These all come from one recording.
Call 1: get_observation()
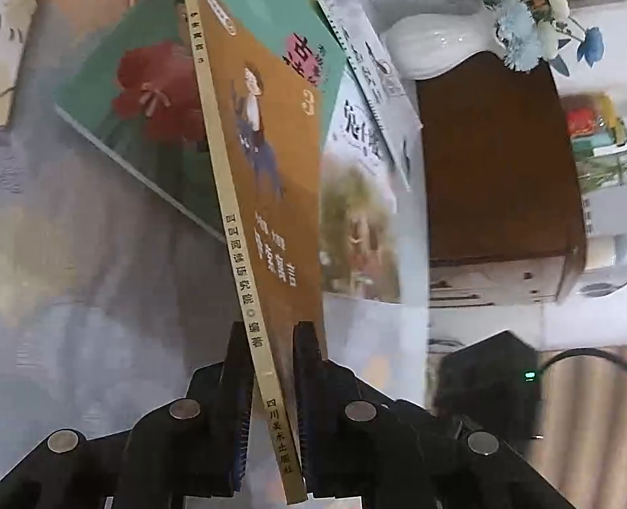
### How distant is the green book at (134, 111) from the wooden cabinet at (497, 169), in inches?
Around 19.8 inches, point to point.

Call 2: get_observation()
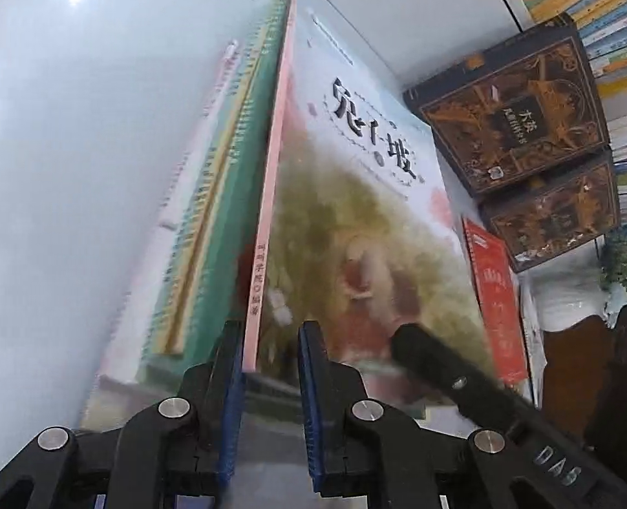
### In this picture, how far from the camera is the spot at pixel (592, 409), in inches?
Somewhere near 25.8 inches.

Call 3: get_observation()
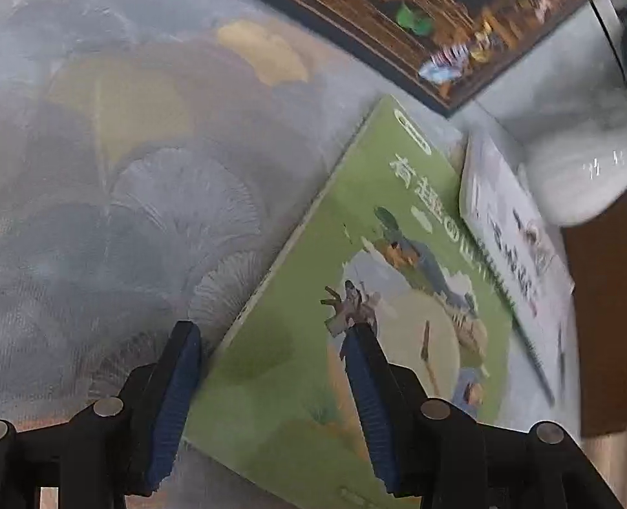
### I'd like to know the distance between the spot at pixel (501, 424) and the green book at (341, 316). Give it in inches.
About 6.4 inches.

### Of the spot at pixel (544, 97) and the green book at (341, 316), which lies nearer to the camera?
The green book at (341, 316) sits closer.

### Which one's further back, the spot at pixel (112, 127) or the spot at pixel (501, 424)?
Probably the spot at pixel (501, 424).

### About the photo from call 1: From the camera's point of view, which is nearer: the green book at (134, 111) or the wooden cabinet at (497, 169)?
The green book is in front.

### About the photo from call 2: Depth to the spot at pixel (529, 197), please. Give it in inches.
About 20.5 inches.

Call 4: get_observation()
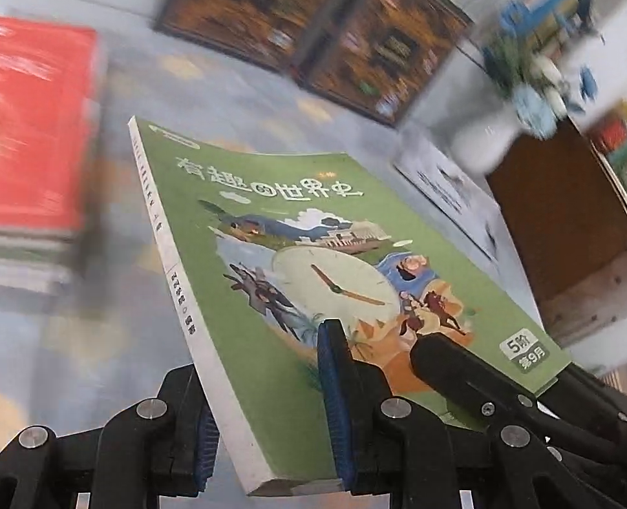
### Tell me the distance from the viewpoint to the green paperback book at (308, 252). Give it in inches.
7.4 inches or so.

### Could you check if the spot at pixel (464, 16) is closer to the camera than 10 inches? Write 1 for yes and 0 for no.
0

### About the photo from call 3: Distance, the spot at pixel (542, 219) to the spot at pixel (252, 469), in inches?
The distance is about 15.0 inches.

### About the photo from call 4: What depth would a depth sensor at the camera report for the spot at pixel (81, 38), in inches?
It's about 10.5 inches away.

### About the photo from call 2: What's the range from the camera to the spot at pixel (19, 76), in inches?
Looks like 5.2 inches.

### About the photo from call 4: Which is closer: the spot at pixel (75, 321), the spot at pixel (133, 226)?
The spot at pixel (75, 321), I think.

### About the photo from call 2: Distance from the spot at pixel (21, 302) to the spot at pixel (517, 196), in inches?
About 23.0 inches apart.

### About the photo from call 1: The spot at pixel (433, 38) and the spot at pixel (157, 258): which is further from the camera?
That would be the spot at pixel (433, 38).

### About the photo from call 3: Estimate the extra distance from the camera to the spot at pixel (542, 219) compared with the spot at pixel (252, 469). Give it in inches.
Approximately 10.0 inches.

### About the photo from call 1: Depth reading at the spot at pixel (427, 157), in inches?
About 22.9 inches.

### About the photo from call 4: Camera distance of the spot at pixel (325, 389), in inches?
Close to 4.0 inches.

